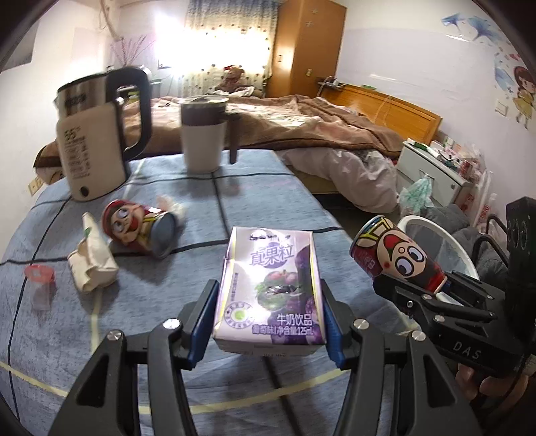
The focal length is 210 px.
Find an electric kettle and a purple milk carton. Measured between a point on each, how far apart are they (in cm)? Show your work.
Electric kettle: pixel (95, 155), depth ≈ 23.8 cm
Purple milk carton: pixel (268, 309), depth ≈ 9.0 cm
Offset in the image plane ≈ 32.4 cm
Depth offset = 23.8 - 9.0 = 14.8 cm
Straight-line distance = √(offset in the image plane² + depth offset²) = √(32.4² + 14.8²) = 35.6 cm
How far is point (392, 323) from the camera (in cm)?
17.3
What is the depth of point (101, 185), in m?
0.27
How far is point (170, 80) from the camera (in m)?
1.94
